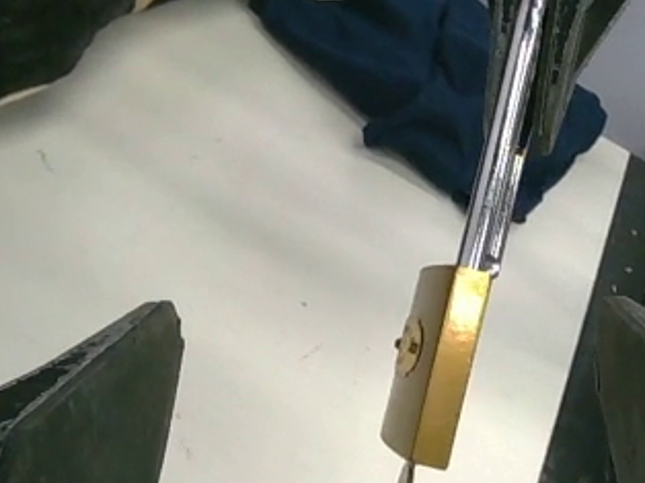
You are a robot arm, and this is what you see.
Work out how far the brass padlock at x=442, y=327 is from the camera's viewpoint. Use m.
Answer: 0.175 meters
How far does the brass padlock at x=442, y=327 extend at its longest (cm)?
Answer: 4.4 centimeters
